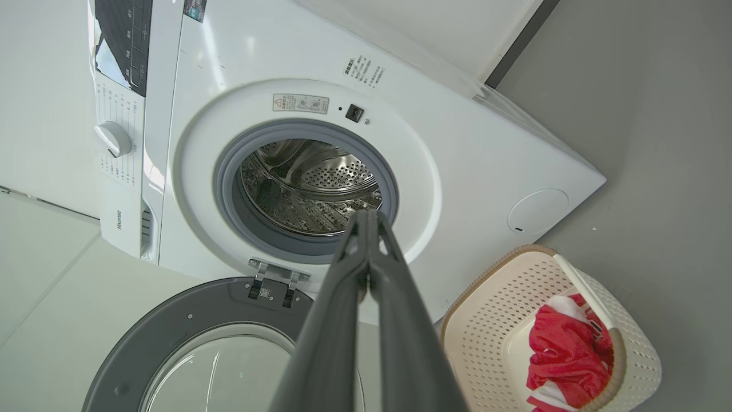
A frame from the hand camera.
range to point (457, 301): 56 cm.
depth margin point (79, 254) over point (497, 395): 60 cm.
point (649, 287) depth estimate: 41 cm.
shallower of point (612, 26) and point (615, 214): Point (615, 214).
3D dist point (612, 26) to point (457, 301): 72 cm.
